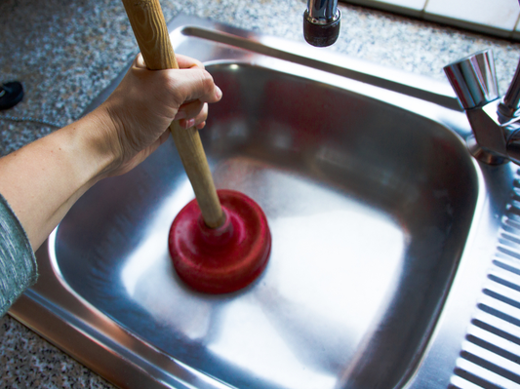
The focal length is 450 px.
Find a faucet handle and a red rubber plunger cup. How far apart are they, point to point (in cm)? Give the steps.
Faucet handle: at (474, 79), depth ≈ 45.2 cm
Red rubber plunger cup: at (220, 245), depth ≈ 53.1 cm
Difference across the image ≈ 31.3 cm
Depth difference = 53.1 − 45.2 = 7.9 cm
Straight-line distance = √(difference across the image² + depth difference²) = √(31.3² + 7.9²) = 32.3 cm
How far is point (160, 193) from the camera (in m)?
0.620
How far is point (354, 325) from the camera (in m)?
0.509
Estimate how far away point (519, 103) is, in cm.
43.2
